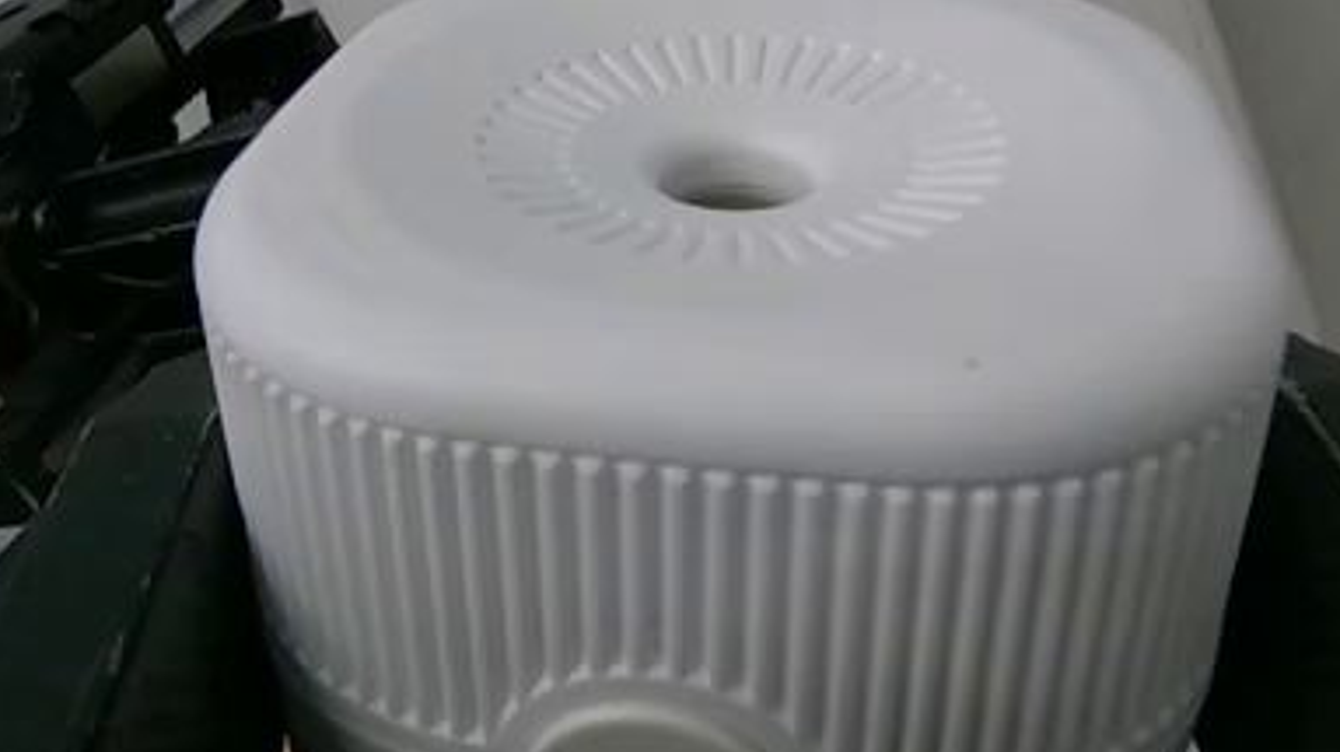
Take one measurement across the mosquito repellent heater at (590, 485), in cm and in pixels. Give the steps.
Real span ~ 5.1 cm
Endpoints: (231, 467), (1245, 518)
Span in the image = sqrt((1245 - 231)**2 + (518 - 467)**2) = 1015 px
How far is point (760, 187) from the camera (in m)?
0.083
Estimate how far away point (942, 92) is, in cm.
8.5
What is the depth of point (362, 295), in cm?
6.4
